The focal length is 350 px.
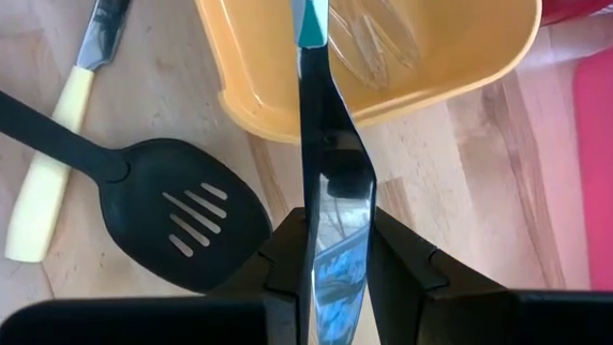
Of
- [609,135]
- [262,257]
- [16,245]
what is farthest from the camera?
[609,135]

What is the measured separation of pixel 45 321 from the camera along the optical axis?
3.5 centimetres

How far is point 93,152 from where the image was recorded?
0.18m

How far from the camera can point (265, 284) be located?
0.06m

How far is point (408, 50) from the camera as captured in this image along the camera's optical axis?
8.41 inches

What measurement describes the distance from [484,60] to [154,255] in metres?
0.20

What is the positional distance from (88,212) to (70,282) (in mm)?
42

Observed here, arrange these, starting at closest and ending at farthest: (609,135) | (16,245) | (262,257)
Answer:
(262,257) < (16,245) < (609,135)

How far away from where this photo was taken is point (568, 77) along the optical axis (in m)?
0.24

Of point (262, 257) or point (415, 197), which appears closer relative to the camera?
point (262, 257)

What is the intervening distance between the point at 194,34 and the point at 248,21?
0.03 metres

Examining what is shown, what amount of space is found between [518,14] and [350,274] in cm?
14.3

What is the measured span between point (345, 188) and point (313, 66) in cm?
2.8

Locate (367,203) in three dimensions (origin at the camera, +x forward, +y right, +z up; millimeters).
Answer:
(84, 15, -7)

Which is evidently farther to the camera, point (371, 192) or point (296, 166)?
point (296, 166)

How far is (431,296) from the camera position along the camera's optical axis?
0.188 feet

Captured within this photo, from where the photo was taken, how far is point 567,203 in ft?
0.82

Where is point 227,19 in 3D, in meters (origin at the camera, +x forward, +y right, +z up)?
(0.200, -0.046, 0.089)

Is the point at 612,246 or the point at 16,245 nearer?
the point at 16,245

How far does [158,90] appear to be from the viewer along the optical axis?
20.0 cm

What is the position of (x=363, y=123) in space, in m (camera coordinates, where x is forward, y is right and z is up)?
(0.140, 0.023, 0.020)

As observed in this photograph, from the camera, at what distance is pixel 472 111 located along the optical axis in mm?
232

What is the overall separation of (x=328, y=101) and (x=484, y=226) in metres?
0.21
